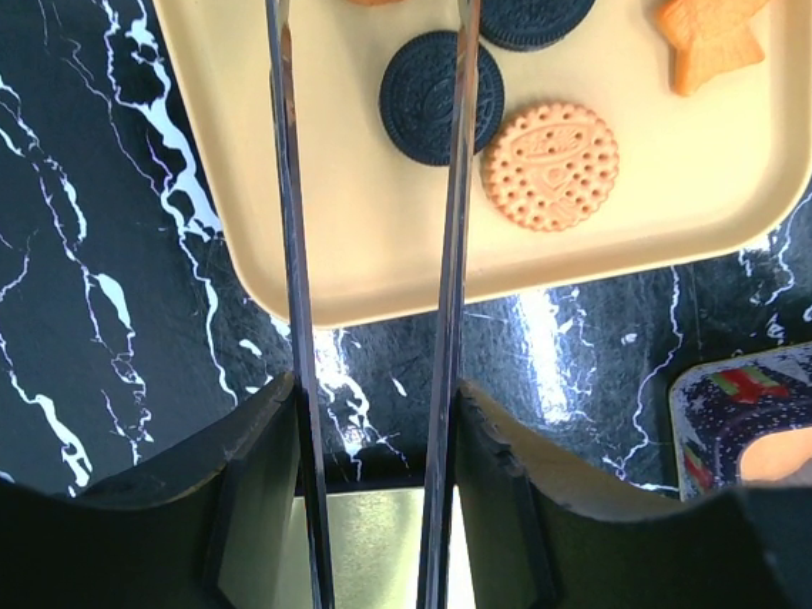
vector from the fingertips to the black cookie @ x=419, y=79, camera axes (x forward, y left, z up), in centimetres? (4.7, -1.4, 10.5)
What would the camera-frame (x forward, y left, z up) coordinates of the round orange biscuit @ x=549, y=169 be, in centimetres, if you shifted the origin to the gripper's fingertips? (5.4, -6.2, 7.5)
